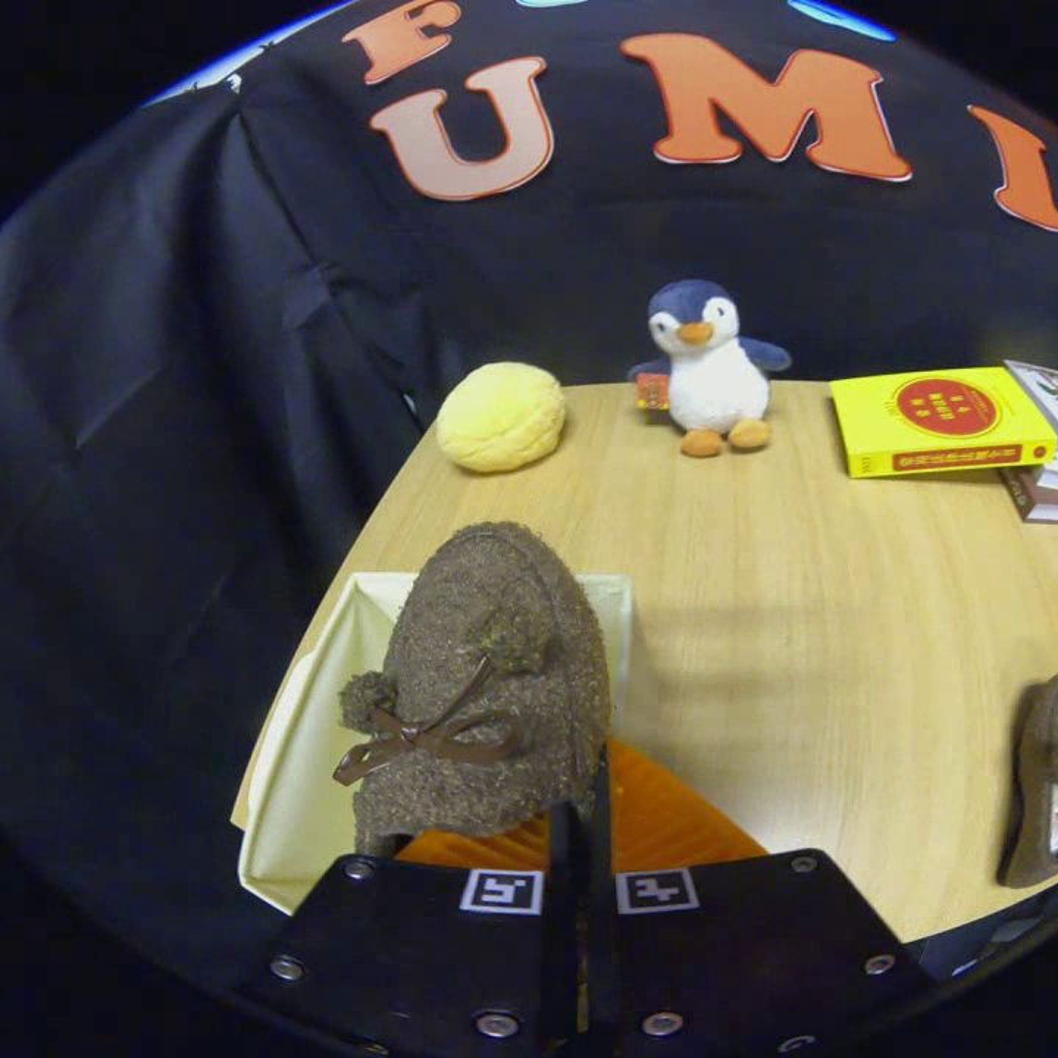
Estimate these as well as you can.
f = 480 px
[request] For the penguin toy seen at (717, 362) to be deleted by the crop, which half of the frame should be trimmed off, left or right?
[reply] Right
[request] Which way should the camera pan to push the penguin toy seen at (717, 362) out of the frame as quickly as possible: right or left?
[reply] Left
